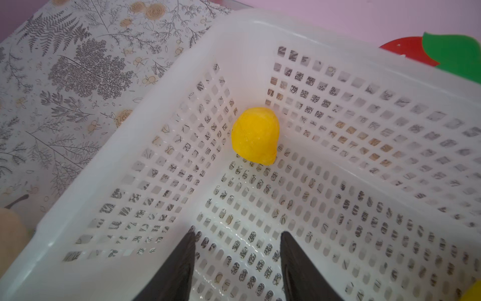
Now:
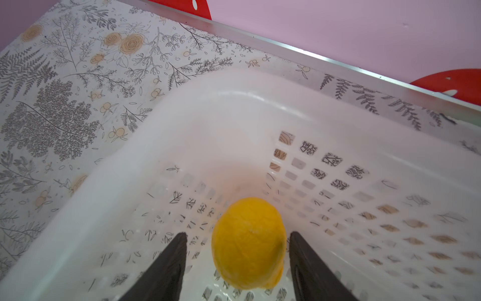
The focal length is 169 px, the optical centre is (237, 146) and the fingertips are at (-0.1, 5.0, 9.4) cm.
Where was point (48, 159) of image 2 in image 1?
[94, 98]
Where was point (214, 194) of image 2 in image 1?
[233, 103]
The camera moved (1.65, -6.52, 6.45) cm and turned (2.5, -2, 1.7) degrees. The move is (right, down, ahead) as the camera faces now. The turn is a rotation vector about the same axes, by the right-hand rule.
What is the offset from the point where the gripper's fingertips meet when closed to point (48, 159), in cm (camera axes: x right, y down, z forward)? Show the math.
Same point in image 1: (94, 98)
Lens distortion: small
Without the rotation = (94, 98) rotated by (-2.5, 2, -1.7) degrees = (104, 111)
Disparity in x = 104 - 48 = 56 px
Pixels from centre = 104 - 237 = -133 px
Depth = (focal length * move right - pixels from centre * move ahead) / disparity = (169 * 1.65 - (-133) * 6.45) / 56 = (278.85 - (-857.85)) / 56 = 1136.7 / 56 = 20.3 cm
Right of the camera = (x - centre x) * depth / focal length = (48 - 237) * 20.3 / 169 = -22.7 cm
Down from the camera = (y - centre y) * depth / focal length = (159 - 146) * 20.3 / 169 = 1.6 cm
From the fingertips = (right, down, depth) - fingertips = (-22.7, 1.6, 20.3) - (-0.1, 5.0, 9.4) = (-22.6, -3.4, 10.9) cm
Between the fingers? no
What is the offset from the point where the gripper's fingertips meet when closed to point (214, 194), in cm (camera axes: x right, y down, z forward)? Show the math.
Same point in image 1: (233, 103)
Lens distortion: small, but non-square pixels can throw off triangulation
Estimated depth: about 11.4 cm
Right of the camera: about -1.6 cm
Down from the camera: about 3.0 cm
From the fingertips = (right, down, depth) - fingertips = (-1.6, 3.0, 11.4) - (-0.1, 5.0, 9.4) = (-1.5, -2.0, 2.0) cm
Between the fingers? no
